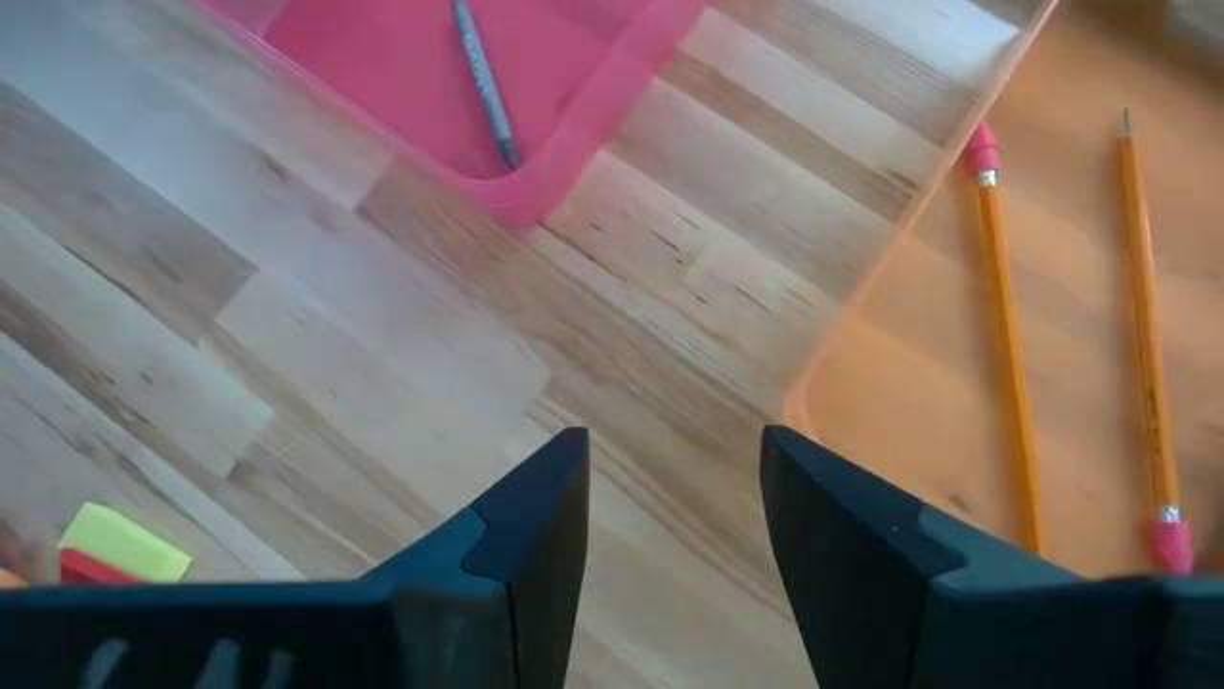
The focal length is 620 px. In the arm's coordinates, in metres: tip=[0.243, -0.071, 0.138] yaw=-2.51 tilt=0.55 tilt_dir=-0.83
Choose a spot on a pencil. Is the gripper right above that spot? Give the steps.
Pencil: pixel (1171, 529)
Spot straight below the gripper: (675, 462)
Gap right in the picture: about 0.197 m
Gap up in the picture: about -0.026 m
Picture right, in the arm's axes = (cos(yaw), sin(yaw)) = (cos(-2.51), sin(-2.51)) = (-0.807, -0.590)
Picture up, in the arm's axes = (-sin(yaw), cos(yaw)) = (0.590, -0.807)
Move = gap right * picture right + gap up * picture up = 0.197 * (-0.807, -0.590) + (-0.026) * (0.590, -0.807) = (-0.174, -0.095) m
Goal = tip + move = (0.243, -0.071) + (-0.174, -0.095) = (0.069, -0.166) m
Distance to move = sqrt((-0.174)^2 + (-0.095)^2) = 0.198 m
Lined up (within 0.02 m)? 0.198 >= 0.02, so no
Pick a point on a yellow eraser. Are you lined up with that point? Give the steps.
Yellow eraser: pixel (104, 534)
Spot straight below the gripper: (675, 462)
Gap right in the picture: about -0.234 m
Gap up in the picture: about -0.032 m
Picture right, in the arm's axes = (cos(yaw), sin(yaw)) = (cos(-2.51), sin(-2.51)) = (-0.807, -0.590)
Picture up, in the arm's axes = (-sin(yaw), cos(yaw)) = (0.590, -0.807)
Move = gap right * picture right + gap up * picture up = -0.234 * (-0.807, -0.590) + (-0.032) * (0.590, -0.807) = (0.170, 0.164) m
Goal = tip + move = (0.243, -0.071) + (0.170, 0.164) = (0.413, 0.093) m
Distance to move = sqrt(0.170^2 + 0.164^2) = 0.236 m
Lined up (within 0.02 m)? 0.236 >= 0.02, so no
